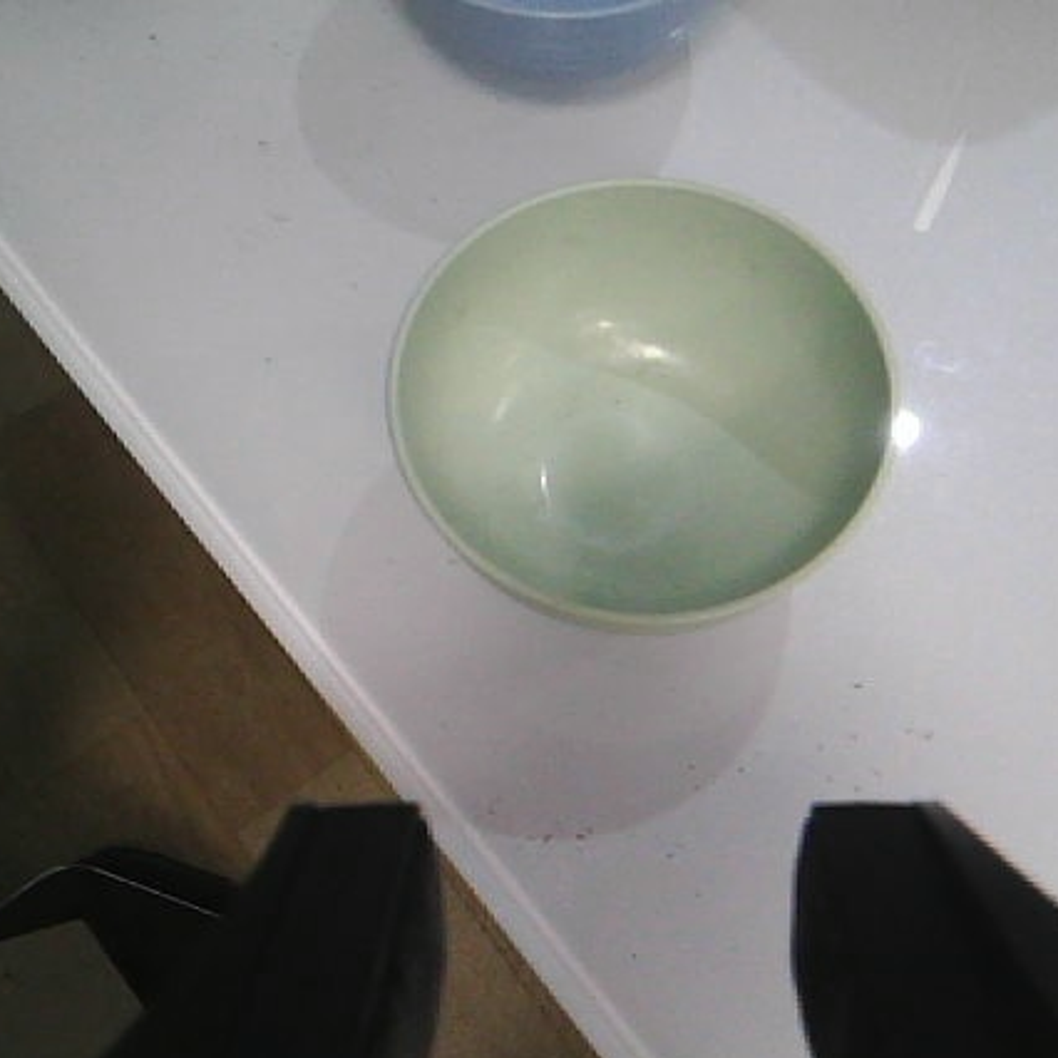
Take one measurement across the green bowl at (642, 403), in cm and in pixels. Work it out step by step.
True size ≈ 12.5 cm
Opposite edges: (473, 235), (805, 567)
Size in pixels = √((805 − 473)² + (567 − 235)²) = 470 px
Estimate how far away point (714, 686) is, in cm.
36.1
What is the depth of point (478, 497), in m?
0.34
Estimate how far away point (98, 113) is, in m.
0.44
